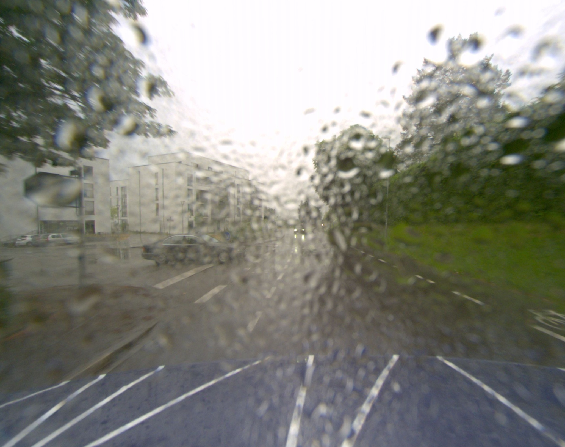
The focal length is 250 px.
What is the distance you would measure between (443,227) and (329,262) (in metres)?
7.17

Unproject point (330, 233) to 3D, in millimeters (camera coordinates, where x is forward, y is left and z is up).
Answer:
(44361, -8935, -1858)

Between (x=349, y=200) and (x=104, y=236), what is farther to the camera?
(x=104, y=236)

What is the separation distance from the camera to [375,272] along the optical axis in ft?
28.8

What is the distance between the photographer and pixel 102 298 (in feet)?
22.0

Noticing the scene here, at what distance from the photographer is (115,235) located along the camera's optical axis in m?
43.6

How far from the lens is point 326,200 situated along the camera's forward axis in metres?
35.0

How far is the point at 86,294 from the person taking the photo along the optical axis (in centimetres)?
757

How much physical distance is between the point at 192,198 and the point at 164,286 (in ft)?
154

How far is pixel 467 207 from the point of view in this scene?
11.2 meters

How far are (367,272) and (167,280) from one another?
7.02 meters

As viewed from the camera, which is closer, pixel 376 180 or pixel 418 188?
pixel 418 188

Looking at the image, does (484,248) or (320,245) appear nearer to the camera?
(484,248)

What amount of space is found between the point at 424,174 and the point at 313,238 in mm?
17902

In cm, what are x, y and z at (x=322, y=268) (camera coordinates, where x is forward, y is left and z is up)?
(998, -168, -184)

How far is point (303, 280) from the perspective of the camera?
777 centimetres

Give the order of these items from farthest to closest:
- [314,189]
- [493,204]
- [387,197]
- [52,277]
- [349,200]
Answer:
[314,189] > [349,200] > [387,197] > [52,277] > [493,204]

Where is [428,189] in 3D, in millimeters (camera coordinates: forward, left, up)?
(16164, -10153, 2309)

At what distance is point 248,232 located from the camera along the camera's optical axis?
2643 centimetres

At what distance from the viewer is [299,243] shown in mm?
23423

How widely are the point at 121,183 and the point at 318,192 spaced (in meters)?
62.6

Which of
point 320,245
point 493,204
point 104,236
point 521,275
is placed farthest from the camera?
point 104,236

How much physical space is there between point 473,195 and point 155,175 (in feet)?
175
